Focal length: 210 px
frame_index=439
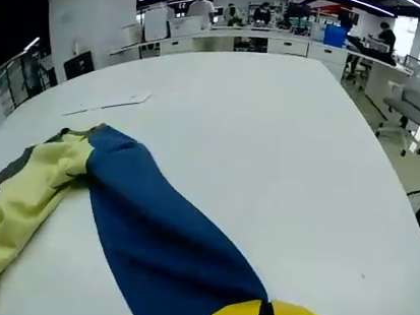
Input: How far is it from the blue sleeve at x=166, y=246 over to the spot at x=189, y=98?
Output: about 33.7 centimeters
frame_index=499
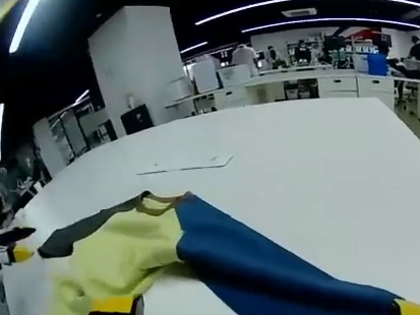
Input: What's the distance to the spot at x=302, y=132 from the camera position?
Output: about 51.5 centimeters
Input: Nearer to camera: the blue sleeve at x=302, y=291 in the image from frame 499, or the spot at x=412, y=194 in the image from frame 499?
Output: the blue sleeve at x=302, y=291 in the image from frame 499
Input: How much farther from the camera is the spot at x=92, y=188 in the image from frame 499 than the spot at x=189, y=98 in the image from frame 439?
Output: 26.2 centimeters
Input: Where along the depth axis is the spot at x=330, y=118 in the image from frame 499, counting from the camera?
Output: about 56.9 centimeters
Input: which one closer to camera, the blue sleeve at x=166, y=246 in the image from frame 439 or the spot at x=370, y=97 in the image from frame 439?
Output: the blue sleeve at x=166, y=246 in the image from frame 439
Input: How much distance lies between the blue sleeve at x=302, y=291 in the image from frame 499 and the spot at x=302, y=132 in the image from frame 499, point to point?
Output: about 43.8 centimeters
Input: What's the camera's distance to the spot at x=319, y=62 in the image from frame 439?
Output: about 74.4 centimeters
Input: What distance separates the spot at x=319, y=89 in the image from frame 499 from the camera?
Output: about 191.4 centimeters
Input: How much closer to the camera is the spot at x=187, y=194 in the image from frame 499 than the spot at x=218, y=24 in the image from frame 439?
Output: 409.6 centimeters
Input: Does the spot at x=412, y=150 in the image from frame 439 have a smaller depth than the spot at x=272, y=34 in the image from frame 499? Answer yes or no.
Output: yes
